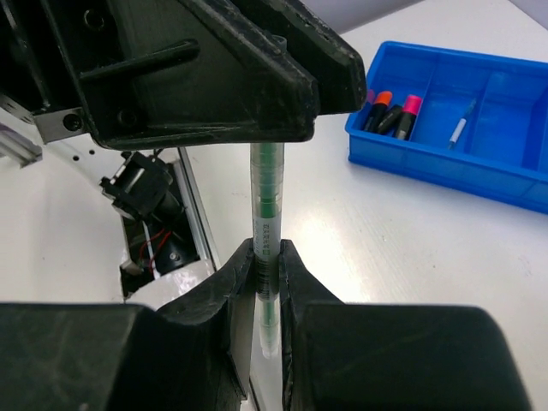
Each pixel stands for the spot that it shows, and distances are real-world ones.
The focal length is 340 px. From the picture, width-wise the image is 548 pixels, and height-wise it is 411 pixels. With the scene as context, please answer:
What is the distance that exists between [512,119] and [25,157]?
2.956 feet

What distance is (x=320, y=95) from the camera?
90 millimetres

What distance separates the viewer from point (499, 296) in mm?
427

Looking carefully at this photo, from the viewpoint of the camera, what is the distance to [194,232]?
53.9 cm

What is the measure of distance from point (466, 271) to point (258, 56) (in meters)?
0.467

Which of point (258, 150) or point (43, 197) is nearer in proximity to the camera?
point (258, 150)

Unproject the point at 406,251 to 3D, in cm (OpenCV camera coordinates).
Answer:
(17.6, 6.8, 47.4)

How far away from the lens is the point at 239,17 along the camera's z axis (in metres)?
0.082

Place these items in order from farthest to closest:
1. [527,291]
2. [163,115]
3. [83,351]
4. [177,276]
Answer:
[177,276]
[527,291]
[163,115]
[83,351]

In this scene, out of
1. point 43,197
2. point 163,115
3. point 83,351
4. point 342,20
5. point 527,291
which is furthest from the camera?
point 342,20

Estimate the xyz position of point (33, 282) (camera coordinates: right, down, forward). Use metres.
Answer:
(-0.412, 0.133, 0.553)

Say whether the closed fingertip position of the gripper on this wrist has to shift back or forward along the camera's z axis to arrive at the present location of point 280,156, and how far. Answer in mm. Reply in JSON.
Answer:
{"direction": "back", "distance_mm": 43}

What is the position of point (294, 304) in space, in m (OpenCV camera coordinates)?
(0.003, 0.023, 0.077)

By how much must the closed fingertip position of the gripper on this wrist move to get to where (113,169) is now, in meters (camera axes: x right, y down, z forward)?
(-0.210, -0.062, 0.280)

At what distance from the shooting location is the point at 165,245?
0.534 meters

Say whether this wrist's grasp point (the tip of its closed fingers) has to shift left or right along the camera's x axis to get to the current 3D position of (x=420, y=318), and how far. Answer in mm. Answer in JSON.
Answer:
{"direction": "right", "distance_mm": 20}

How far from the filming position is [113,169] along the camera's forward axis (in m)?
0.429

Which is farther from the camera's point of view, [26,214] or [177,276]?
[26,214]

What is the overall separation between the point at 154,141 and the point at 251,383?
1.333ft

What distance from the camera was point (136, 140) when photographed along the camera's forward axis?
114 millimetres

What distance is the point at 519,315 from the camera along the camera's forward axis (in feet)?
1.359

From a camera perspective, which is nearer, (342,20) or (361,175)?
(361,175)

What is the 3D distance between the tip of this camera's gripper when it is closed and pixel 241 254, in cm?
3.1

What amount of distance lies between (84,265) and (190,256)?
18.9 centimetres

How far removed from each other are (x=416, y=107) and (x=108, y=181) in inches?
18.48

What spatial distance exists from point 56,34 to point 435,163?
46.3 cm

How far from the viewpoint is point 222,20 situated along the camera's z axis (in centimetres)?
7.9
